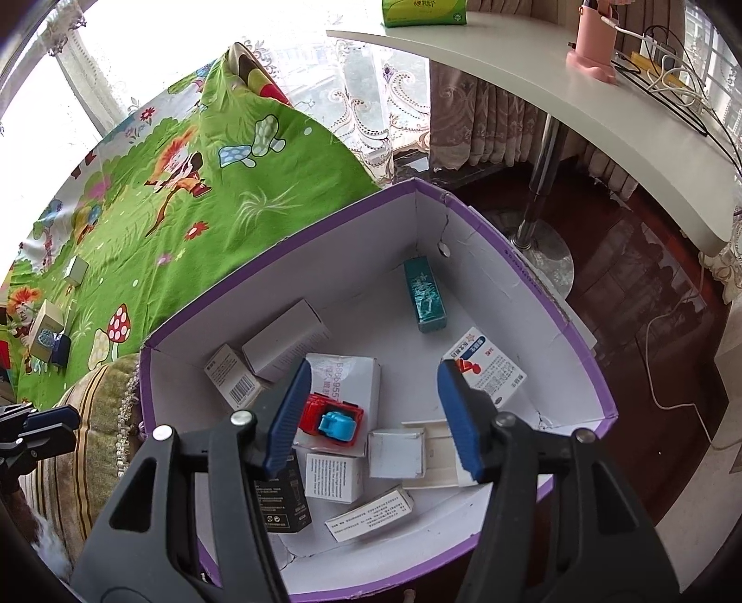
What's the minimum gripper opening that fits around the teal box? (Unit: cm) A rough figure will do. Tell me briefly.
Answer: Around 3 cm, I'd say.
Longest visible extent of the teal box? (Unit: cm) A rough figure will do. Tell me briefly.
Answer: Best guess, 8 cm.
How far away from the viewer does the square white carton sit? (Unit: cm) A rough figure will do. Tell me briefly.
Answer: Maybe 20 cm.
What's the as-the-crow-flies distance from the teal box at x=425, y=295 to the square white carton at x=397, y=452? (Unit: cm) A rough figure will do. Answer in a sentence.
Answer: My estimate is 14 cm.
